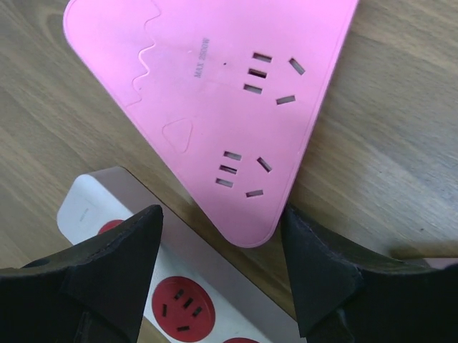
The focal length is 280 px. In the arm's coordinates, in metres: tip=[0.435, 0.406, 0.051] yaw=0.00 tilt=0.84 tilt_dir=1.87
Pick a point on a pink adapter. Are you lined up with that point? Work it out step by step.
Pink adapter: at (220, 81)
Going straight down, the gripper lands at: (220, 210)
Gap right in the picture: about 0.011 m
Gap up in the picture: about 0.059 m
Picture right, in the arm's axes = (cos(yaw), sin(yaw)) = (cos(0.00), sin(0.00)) = (1.000, 0.000)
Picture up, in the arm's axes = (-sin(yaw), cos(yaw)) = (0.000, 1.000)
Move = gap right * picture right + gap up * picture up = 0.011 * (1.000, 0.000) + 0.059 * (0.000, 1.000) = (0.011, 0.059) m
Target = tip + move = (0.435, 0.406) + (0.011, 0.059) = (0.446, 0.465) m
Length of the move = sqrt(0.011^2 + 0.059^2) = 0.060 m
Lined up (within 0.02 m)? 0.060 >= 0.02, so no
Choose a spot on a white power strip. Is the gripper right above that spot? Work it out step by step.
White power strip: at (102, 196)
Going straight down, the gripper lands at: (220, 210)
Gap right in the picture: about -0.064 m
Gap up in the picture: about 0.006 m
Picture right, in the arm's axes = (cos(yaw), sin(yaw)) = (cos(0.00), sin(0.00)) = (1.000, 0.000)
Picture up, in the arm's axes = (-sin(yaw), cos(yaw)) = (0.000, 1.000)
Move = gap right * picture right + gap up * picture up = -0.064 * (1.000, 0.000) + 0.006 * (0.000, 1.000) = (-0.064, 0.006) m
Target = tip + move = (0.435, 0.406) + (-0.064, 0.006) = (0.371, 0.412) m
Length of the move = sqrt((-0.064)^2 + 0.006^2) = 0.064 m
Lined up (within 0.02 m)? 0.064 >= 0.02, so no
